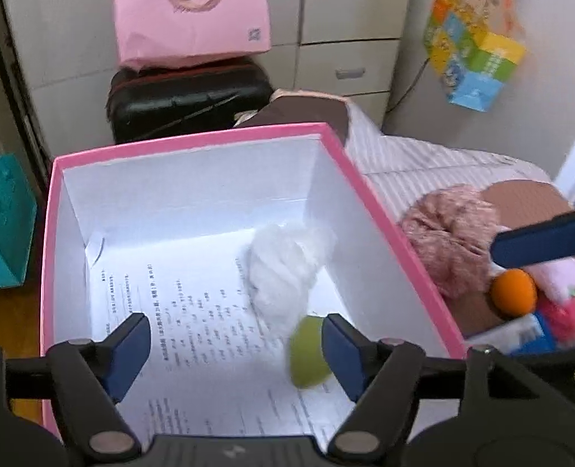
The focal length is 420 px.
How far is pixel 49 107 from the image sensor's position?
868 millimetres

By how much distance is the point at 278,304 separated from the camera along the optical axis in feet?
0.968

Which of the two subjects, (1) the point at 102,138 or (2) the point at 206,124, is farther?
(1) the point at 102,138

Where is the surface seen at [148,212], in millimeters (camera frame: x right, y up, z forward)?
(-110, 17, 318)

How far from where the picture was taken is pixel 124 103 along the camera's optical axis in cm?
76.3

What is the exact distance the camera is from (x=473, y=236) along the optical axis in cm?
33.5

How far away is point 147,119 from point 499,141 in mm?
787

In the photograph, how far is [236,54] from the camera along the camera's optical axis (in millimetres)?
811

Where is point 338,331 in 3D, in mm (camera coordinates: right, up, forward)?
(17, -32, 135)

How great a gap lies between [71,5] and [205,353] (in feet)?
2.689

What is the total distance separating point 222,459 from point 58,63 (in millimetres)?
996

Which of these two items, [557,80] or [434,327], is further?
[557,80]

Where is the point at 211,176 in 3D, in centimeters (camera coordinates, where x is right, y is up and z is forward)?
(-5.8, 4.3, 31.2)

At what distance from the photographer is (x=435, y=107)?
43.44 inches

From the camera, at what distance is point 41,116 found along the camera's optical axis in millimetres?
875

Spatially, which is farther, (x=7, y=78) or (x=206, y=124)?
(x=206, y=124)

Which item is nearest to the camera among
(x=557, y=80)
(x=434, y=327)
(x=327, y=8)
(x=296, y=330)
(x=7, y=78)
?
(x=434, y=327)

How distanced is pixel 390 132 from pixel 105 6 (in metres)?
0.993

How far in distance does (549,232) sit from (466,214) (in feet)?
0.661

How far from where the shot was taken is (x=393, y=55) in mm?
1175

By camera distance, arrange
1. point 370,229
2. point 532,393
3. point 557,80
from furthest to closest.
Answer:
point 557,80
point 370,229
point 532,393

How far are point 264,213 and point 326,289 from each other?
0.084 metres

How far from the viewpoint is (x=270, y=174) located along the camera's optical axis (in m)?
0.329
